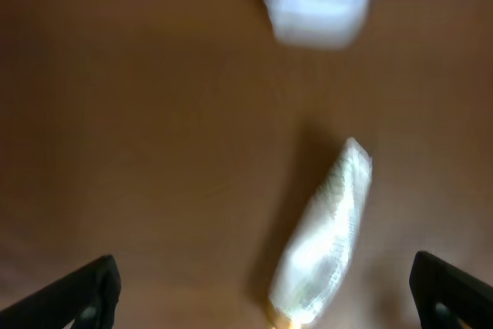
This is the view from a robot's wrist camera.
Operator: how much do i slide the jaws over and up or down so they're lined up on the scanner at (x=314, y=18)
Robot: right: 0.049 m / up: 0.073 m
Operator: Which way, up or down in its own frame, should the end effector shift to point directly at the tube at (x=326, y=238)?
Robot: down
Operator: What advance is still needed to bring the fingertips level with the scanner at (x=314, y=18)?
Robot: 0.279 m
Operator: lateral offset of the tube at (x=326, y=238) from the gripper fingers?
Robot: right: 0.058 m
